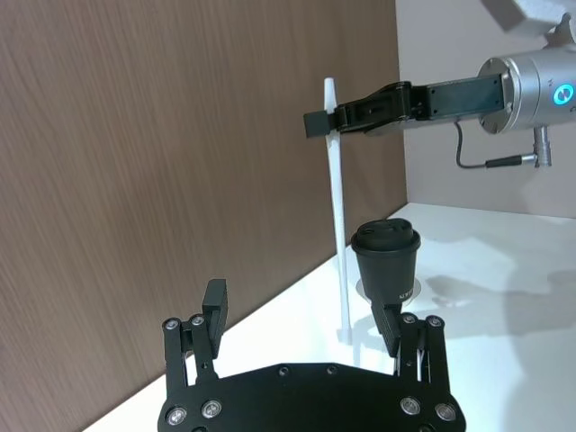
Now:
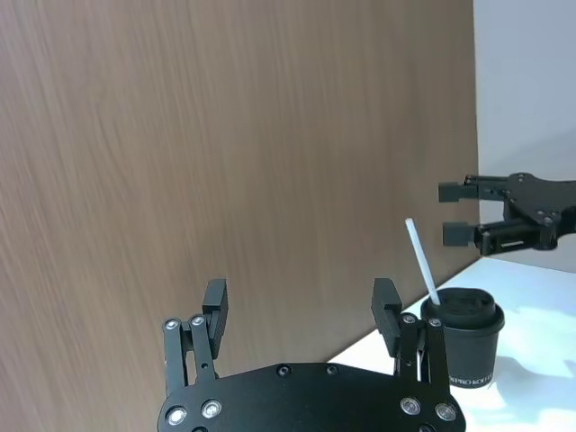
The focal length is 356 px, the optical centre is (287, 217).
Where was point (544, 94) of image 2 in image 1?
[454, 47]
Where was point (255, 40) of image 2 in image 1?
out of view
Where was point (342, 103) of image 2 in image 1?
[270, 49]
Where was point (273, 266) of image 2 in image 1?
[212, 210]
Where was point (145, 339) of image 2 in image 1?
[87, 283]
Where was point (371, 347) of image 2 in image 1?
[310, 283]
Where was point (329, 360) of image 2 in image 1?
[273, 299]
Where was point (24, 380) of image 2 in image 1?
out of view
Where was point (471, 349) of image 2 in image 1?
[393, 268]
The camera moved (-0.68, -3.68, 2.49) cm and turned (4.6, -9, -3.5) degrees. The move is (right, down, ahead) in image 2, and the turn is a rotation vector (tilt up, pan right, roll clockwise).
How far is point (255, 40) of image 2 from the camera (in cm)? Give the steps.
Match in image 1: out of view, so can't triangulate
Estimated depth ≈ 38.3 cm
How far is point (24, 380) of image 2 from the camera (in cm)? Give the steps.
Match in image 1: out of view, so can't triangulate
Estimated depth ≈ 28.9 cm
